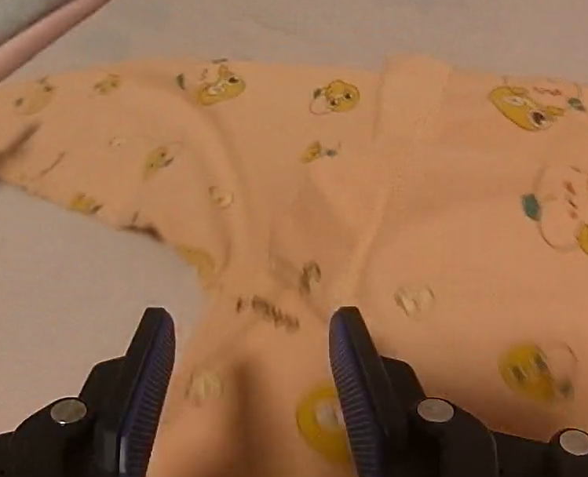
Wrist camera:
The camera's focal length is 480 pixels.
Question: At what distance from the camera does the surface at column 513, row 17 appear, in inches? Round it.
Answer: That's 11 in.

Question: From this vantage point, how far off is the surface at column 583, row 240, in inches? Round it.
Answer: That's 7 in.

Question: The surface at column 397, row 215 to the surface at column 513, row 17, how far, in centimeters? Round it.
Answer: Approximately 18 cm.

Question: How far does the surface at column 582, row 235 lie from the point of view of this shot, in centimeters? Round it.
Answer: 17 cm from the camera.

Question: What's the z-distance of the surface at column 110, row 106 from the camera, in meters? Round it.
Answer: Depth: 0.27 m.

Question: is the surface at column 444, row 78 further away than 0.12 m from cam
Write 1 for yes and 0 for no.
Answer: 1

